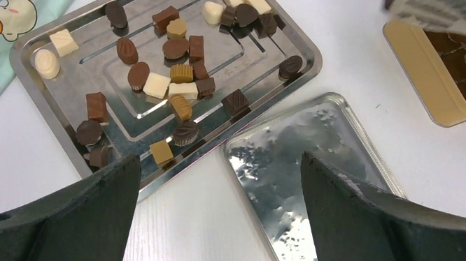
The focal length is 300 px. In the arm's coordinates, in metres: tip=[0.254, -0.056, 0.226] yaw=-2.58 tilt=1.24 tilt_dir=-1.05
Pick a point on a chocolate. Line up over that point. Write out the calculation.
Chocolate: pixel (178, 73)
Going straight down, the gripper lands at: (201, 200)
Error right in the picture ≈ -0.033 m
Error up in the picture ≈ 0.149 m
Picture right, in the arm's axes = (cos(yaw), sin(yaw)) = (cos(-2.58), sin(-2.58)) = (-0.846, -0.533)
Picture up, in the arm's axes = (-sin(yaw), cos(yaw)) = (0.533, -0.846)
Move = error right × picture right + error up × picture up = -0.033 × (-0.846, -0.533) + 0.149 × (0.533, -0.846) = (0.107, -0.108) m
Target = tip + move = (0.254, -0.056) + (0.107, -0.108) = (0.361, -0.164) m
Length of the move = √(0.107² + (-0.108)²) = 0.152 m
Lined up before moving (within 0.02 m)? 0.152 ≥ 0.02, so no
